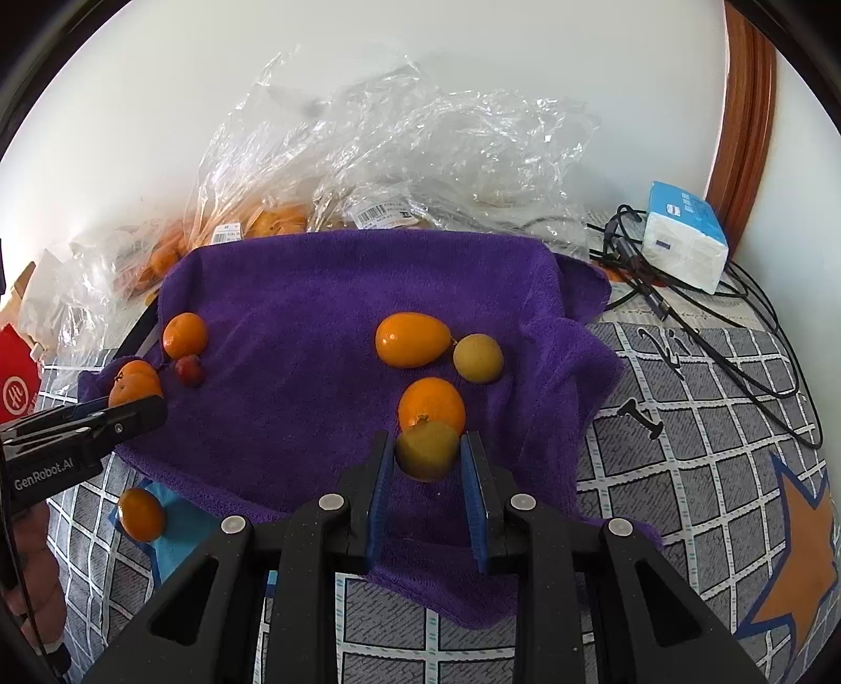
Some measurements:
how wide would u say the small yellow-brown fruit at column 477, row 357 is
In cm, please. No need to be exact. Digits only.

3

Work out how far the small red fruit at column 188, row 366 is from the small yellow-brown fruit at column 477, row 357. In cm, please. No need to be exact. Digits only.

19

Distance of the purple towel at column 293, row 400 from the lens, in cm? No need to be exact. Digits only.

18

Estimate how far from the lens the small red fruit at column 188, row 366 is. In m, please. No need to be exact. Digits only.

0.18

